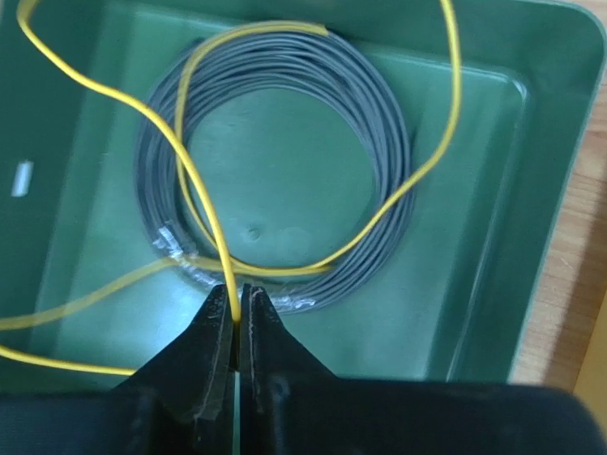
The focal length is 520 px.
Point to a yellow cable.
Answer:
(118,95)

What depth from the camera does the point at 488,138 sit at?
0.22 meters

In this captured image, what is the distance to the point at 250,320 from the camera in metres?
0.11

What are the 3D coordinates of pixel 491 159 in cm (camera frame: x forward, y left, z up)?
(21.9, -7.3, 2.7)

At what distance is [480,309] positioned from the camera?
20.9 cm

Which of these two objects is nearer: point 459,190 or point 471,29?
point 471,29

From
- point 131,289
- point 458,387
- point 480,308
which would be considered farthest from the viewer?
point 131,289

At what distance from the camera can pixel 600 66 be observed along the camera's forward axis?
160 millimetres

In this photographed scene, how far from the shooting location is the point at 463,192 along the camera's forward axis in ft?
0.72

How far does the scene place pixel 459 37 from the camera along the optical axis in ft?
0.65

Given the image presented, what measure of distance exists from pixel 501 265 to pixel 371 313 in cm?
5.4

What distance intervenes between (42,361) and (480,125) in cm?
21.8

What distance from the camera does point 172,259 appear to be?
0.22 m

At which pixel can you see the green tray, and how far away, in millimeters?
[563, 133], 175 millimeters

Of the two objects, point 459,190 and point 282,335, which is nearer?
point 282,335

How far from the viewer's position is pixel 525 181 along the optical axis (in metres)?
0.20

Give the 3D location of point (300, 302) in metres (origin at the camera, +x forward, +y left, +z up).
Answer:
(0.216, 0.002, -0.031)

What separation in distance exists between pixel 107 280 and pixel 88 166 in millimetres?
54

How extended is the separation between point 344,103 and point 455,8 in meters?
0.06
